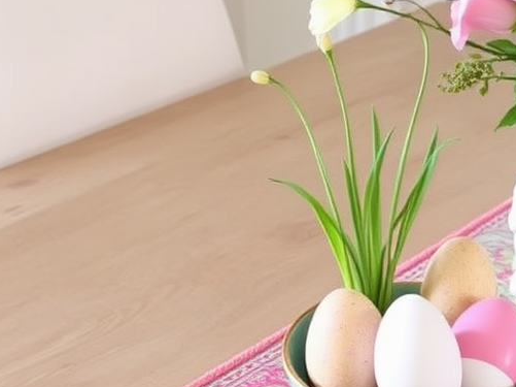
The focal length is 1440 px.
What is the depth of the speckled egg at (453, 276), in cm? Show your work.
Endpoints: (421, 296), (486, 253)
Physical size ≈ 5.3 cm
Size in pixels = √((486 - 421)² + (296 - 253)²) = 78 px
Distance from the camera = focal length × physical size / size in pixels = 1440 × 5.3 / 78 = 97.8 cm
